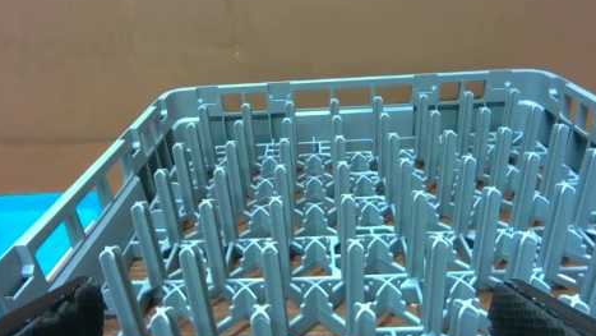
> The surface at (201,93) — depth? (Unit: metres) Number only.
0.536
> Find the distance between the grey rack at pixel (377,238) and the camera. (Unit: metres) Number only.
0.360
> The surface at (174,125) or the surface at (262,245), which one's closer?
surface at (262,245)
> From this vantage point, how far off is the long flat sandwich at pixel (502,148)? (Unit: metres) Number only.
No long flat sandwich in view
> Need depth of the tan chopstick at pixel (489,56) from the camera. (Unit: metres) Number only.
No tan chopstick in view
